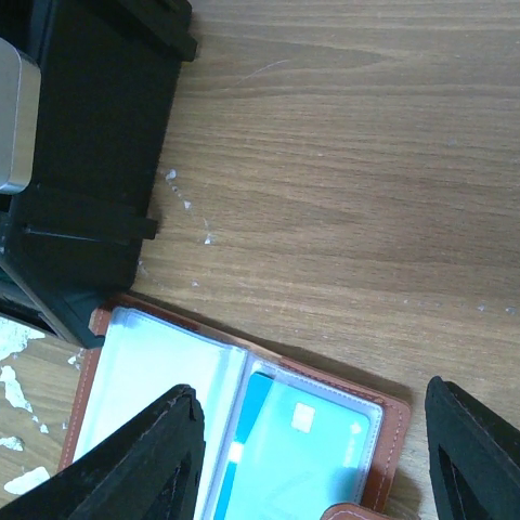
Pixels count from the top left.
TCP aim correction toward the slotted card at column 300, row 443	left 0.5 centimeters, down 7.1 centimeters
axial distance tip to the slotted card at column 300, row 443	5.1 centimeters
